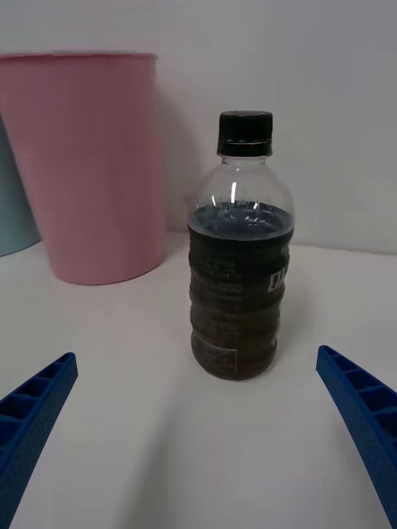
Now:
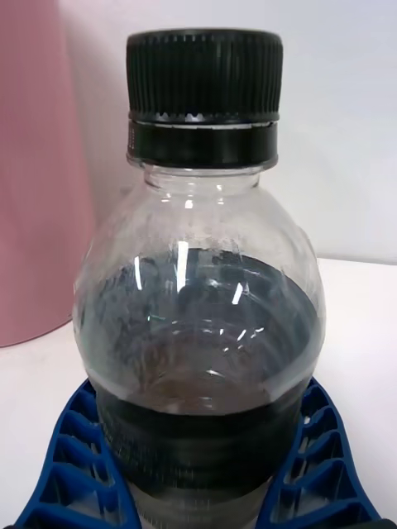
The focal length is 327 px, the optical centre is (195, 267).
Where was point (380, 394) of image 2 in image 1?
[349, 321]
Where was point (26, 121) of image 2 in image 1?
[135, 145]
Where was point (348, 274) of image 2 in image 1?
[345, 258]
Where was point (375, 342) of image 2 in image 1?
[354, 296]
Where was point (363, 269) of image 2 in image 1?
[358, 256]
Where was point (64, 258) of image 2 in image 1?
[145, 230]
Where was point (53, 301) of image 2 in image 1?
[135, 257]
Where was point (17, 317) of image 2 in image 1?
[114, 264]
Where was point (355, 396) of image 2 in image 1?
[331, 321]
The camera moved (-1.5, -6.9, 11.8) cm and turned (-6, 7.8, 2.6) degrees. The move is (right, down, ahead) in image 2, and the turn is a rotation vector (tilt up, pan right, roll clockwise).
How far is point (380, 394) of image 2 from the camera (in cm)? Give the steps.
Same point in image 1: (349, 321)
Lens distortion: small
Without the rotation = (349, 321) rotated by (6, -7.8, -2.6) degrees = (298, 279)
Parallax in y = 279 - 394 = -115 px
Pixels from centre = 279 - 267 = 12 px
Depth = (focal length * move down - pixels from centre * move ahead) / parallax = (327 * (-6.9) - 12 * 11.8) / (-115) = (-2256.3 - 141.6) / (-115) = -2397.9 / (-115) = 20.9 cm
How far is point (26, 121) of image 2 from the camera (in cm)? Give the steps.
Same point in image 1: (135, 145)
Lens distortion: small
Without the rotation = (135, 145) rotated by (6, -7.8, -2.6) degrees = (77, 103)
Parallax in x = 77 - 26 = 51 px
Pixels from centre = 77 - 195 = -118 px
Depth = (focal length * move right - pixels from centre * move ahead) / parallax = (327 * (-1.5) - (-118) * 11.8) / 51 = (-490.5 - (-1392.4)) / 51 = 901.9 / 51 = 17.7 cm
